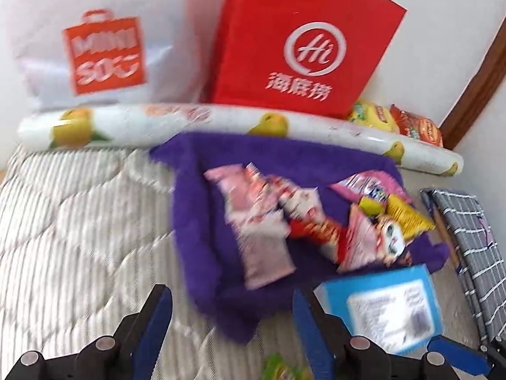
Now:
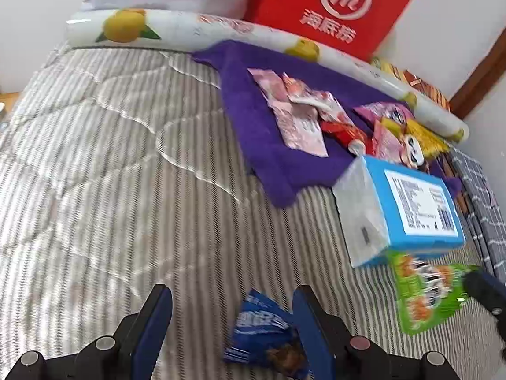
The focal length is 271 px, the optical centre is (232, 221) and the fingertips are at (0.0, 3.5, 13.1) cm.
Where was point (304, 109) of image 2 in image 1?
[267, 217]
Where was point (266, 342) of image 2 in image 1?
out of view
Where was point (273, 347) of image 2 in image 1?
out of view
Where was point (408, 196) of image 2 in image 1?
[374, 318]
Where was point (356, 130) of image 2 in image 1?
[328, 226]
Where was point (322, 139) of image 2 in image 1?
[287, 252]
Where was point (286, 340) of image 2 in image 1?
out of view
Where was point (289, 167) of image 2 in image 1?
[243, 309]
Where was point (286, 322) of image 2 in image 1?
out of view
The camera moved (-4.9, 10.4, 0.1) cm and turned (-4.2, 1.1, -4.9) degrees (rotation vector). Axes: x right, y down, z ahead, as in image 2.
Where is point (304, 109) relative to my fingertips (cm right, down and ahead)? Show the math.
Same point in image 1: (267, 217)
Lens distortion: too large to triangulate
Depth ≈ 27.5 cm
Right of the camera ≈ 8.0 cm
Down from the camera ≈ -12.4 cm
Offset = (right, down, depth) − fingertips = (8.0, -12.4, 27.5) − (0.0, 3.5, 13.1) = (8.0, -15.9, 14.4) cm
Is that point where the fingertips would close? no
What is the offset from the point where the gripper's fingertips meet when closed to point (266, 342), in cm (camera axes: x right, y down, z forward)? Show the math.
Same point in image 1: out of view, so can't triangulate
Depth ≈ 16.2 cm
Right of the camera ≈ 2.2 cm
Down from the camera ≈ 7.8 cm
Offset = (right, down, depth) − fingertips = (2.2, 7.8, 16.2) − (0.0, 3.5, 13.1) = (2.2, 4.3, 3.1) cm
Is that point where the fingertips would close? no
